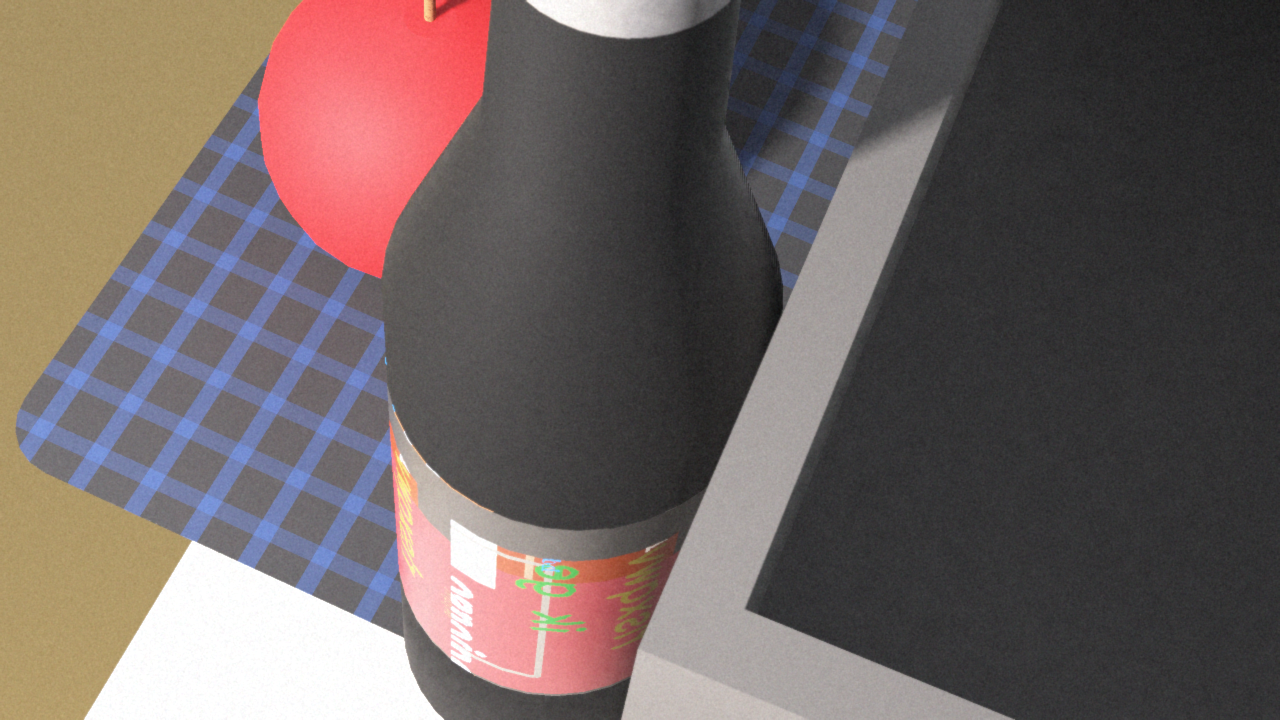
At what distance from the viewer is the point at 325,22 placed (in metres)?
0.395

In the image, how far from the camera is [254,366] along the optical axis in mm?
427

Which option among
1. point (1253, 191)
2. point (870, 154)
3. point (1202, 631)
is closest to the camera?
point (870, 154)

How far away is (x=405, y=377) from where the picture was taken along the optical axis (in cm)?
27.6

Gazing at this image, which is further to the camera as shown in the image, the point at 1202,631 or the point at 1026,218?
the point at 1026,218

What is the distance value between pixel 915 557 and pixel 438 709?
0.356ft

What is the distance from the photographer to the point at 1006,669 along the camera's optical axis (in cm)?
40.4

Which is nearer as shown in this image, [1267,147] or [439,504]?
[439,504]

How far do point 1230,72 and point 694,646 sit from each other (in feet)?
1.059

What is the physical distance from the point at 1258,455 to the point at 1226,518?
19 millimetres

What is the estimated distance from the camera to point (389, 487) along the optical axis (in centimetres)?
41.5

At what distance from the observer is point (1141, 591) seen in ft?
1.363

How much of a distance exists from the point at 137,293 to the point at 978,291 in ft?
0.642

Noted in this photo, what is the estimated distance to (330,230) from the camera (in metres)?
0.403

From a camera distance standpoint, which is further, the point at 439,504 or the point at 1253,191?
the point at 1253,191

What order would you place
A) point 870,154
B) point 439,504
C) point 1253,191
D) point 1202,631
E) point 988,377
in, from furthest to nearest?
1. point 1253,191
2. point 988,377
3. point 1202,631
4. point 439,504
5. point 870,154

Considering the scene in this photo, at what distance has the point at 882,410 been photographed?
432 millimetres

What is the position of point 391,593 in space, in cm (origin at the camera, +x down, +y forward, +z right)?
(5.0, 40.3, -5.3)

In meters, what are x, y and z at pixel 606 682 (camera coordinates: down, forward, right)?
(0.060, 0.352, -0.006)

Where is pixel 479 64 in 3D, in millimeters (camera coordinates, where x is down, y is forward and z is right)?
(-61, 389, -33)

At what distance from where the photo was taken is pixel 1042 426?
17.07 inches

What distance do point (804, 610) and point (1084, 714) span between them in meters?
0.063
